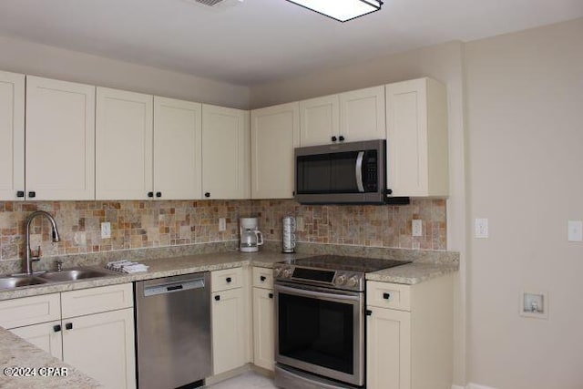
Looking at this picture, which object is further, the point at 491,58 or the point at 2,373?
the point at 491,58

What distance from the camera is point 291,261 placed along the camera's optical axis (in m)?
3.39

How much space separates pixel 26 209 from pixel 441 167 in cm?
270

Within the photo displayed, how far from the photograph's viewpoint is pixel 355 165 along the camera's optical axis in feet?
10.4

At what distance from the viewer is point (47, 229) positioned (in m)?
3.10

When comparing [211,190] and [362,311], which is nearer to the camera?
[362,311]

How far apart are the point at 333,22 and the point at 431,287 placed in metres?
1.71

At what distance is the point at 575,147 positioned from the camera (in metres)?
2.77

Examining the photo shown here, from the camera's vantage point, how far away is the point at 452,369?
313 centimetres

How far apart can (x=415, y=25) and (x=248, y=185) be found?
74.5 inches

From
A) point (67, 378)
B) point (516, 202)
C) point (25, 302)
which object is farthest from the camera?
point (516, 202)

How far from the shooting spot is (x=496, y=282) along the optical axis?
304 cm

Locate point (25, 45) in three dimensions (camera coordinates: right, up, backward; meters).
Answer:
(-1.72, 0.96, -3.02)

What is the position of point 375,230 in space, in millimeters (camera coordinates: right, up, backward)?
(634, -274, -3518)

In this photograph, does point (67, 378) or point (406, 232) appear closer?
point (67, 378)

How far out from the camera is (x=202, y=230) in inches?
158

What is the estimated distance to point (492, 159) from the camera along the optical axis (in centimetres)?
307

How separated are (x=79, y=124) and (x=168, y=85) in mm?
992

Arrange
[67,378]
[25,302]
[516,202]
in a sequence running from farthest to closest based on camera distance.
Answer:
[516,202] → [25,302] → [67,378]

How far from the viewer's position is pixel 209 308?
3.31 m

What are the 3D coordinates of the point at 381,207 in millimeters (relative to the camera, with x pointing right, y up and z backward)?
(671, -95, -3496)

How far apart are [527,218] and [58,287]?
281 cm

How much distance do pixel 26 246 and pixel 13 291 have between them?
586mm
